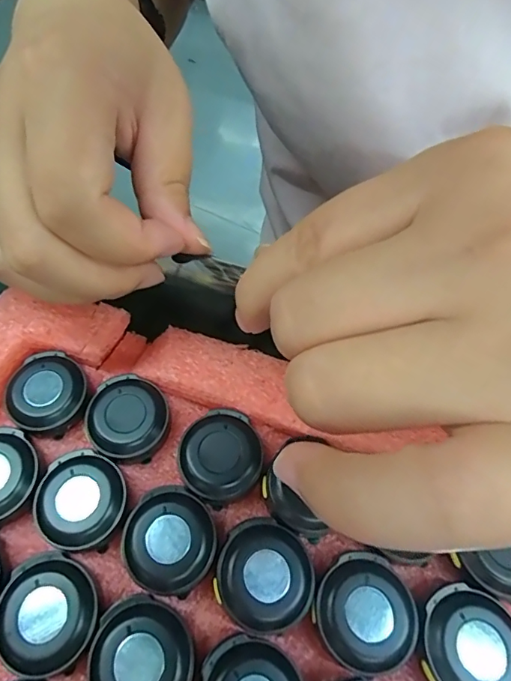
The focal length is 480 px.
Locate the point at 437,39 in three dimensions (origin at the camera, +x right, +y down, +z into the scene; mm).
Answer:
(62, -102, 158)

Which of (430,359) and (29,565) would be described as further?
(29,565)

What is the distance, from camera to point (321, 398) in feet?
0.32

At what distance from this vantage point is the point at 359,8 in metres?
0.16

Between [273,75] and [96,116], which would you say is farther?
[273,75]

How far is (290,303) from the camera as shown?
0.354 ft

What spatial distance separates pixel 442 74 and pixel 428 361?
0.410 feet

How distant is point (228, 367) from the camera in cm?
17.8

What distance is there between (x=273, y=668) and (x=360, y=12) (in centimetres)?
21.0

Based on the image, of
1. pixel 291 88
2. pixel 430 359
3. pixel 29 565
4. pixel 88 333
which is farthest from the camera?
pixel 291 88

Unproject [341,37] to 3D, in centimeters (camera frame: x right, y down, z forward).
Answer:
(3.1, -11.1, 16.9)

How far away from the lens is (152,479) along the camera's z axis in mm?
173

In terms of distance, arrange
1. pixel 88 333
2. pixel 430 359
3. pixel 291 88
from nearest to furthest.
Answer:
pixel 430 359, pixel 88 333, pixel 291 88

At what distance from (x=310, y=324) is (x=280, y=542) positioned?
0.09 metres

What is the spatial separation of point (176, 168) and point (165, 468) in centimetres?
10.7

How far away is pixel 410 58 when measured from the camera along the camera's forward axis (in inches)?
6.41

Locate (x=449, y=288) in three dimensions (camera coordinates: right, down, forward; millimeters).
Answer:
(36, -10, 90)

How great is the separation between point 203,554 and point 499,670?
8.9cm

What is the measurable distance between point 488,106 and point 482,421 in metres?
0.12

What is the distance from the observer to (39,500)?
15.6cm

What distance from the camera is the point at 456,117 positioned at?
165mm

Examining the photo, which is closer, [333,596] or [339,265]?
[339,265]

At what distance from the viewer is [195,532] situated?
0.15 m
